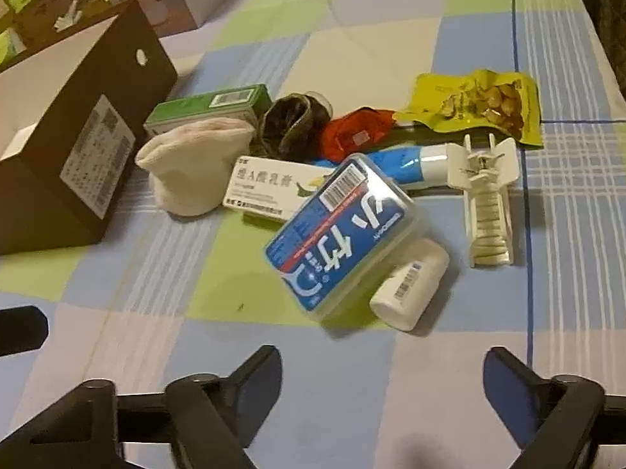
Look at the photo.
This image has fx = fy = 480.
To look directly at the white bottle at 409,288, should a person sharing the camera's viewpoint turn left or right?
Right.
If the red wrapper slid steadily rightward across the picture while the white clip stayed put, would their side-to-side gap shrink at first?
Yes.
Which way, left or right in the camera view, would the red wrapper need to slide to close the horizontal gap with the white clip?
Right.
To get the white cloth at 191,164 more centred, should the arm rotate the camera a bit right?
No.
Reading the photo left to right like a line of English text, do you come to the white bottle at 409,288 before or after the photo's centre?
After.
